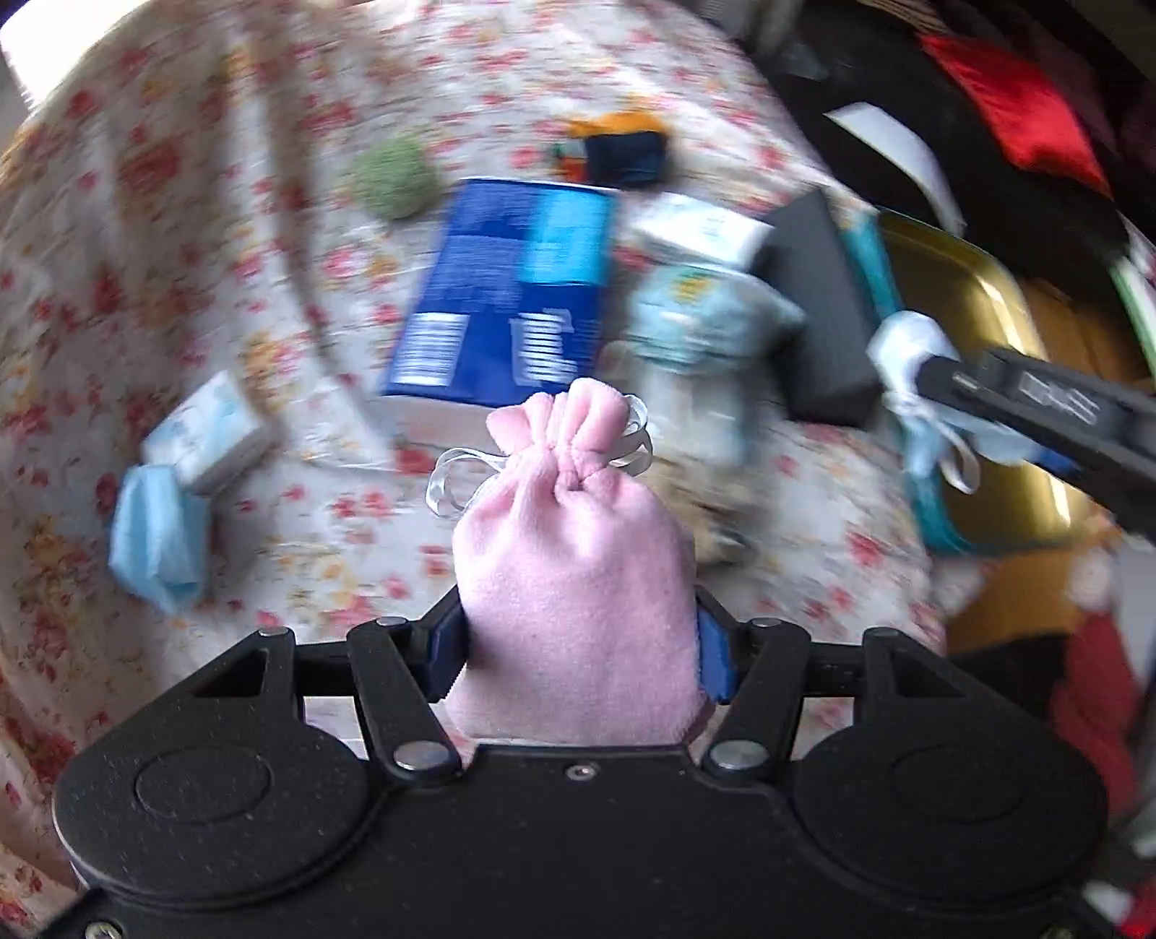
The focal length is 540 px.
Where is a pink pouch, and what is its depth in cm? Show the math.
Location: (571, 562)
Edges: (457, 577), (692, 554)
Apparent size = √((692 − 457)² + (577 − 554)²) = 236 px
True size ≈ 5.5 cm
Distance from the camera = focal length × true size ÷ apparent size = 540 × 5.5 ÷ 236 = 12.6 cm
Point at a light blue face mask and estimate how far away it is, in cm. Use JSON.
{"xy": [158, 546], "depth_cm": 18.2}
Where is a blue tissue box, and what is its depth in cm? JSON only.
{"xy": [503, 324], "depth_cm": 23.1}
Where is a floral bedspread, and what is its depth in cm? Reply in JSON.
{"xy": [186, 232], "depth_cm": 24.5}
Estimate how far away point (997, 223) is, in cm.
81.4
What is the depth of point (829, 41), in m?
0.684
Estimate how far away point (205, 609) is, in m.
0.225
